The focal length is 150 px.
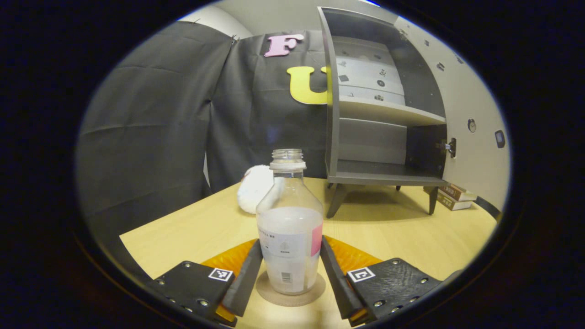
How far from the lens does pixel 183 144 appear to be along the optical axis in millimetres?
667

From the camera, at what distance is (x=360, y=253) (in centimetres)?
9.1

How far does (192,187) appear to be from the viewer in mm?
743

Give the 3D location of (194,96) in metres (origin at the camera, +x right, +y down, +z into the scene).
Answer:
(-0.612, -0.503, 0.667)

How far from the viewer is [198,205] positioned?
0.40m

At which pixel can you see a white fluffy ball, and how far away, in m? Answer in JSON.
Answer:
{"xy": [253, 188], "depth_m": 0.373}

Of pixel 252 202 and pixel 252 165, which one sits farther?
pixel 252 165

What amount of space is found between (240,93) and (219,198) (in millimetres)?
739

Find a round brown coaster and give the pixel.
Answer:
(290, 299)

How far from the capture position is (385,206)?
1.331 ft

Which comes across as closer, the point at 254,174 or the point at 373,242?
the point at 373,242

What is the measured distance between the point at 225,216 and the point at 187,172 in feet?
1.86

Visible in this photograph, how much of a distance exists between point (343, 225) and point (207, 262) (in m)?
0.33

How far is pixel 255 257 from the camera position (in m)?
0.10

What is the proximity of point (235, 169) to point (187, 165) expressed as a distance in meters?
0.32

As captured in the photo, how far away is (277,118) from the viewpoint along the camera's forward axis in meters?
0.78

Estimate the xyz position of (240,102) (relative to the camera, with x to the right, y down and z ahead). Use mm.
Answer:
(-324, -466, 802)

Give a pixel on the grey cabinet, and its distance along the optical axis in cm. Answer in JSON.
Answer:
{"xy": [365, 174], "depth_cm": 33.9}

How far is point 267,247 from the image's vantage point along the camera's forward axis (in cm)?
10.7

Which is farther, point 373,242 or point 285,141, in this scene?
point 285,141
